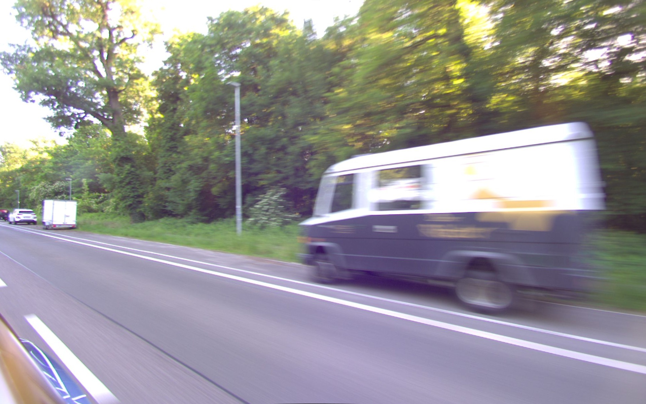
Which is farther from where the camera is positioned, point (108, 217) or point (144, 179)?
point (108, 217)

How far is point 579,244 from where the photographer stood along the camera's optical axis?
4300mm

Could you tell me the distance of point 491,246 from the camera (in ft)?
16.2

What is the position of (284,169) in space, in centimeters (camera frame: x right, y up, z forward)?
(-194, 179, 1957)

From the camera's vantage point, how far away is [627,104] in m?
10.3

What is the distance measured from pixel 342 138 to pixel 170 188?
18.7 metres

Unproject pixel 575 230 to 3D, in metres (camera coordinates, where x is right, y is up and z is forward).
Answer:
(3.33, -0.37, 4.33)

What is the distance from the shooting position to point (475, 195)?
517 centimetres

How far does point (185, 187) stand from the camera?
85.0ft

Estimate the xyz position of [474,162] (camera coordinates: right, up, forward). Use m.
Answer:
(2.45, 0.58, 5.26)

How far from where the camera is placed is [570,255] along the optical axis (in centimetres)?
433

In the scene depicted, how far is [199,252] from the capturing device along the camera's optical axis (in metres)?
13.1

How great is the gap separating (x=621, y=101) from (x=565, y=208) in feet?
28.9

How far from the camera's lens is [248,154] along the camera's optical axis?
21.9m

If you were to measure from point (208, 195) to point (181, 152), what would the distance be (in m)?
6.59

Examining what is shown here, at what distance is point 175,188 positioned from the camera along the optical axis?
27193 millimetres

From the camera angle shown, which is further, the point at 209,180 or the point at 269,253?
the point at 209,180

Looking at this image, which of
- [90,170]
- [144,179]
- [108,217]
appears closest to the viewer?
[144,179]

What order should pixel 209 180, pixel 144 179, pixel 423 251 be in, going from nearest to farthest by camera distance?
pixel 423 251
pixel 209 180
pixel 144 179

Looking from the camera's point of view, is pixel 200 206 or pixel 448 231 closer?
pixel 448 231

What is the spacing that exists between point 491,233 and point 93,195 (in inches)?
2404

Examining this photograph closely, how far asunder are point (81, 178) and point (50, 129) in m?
23.3

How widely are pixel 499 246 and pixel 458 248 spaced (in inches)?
23.3
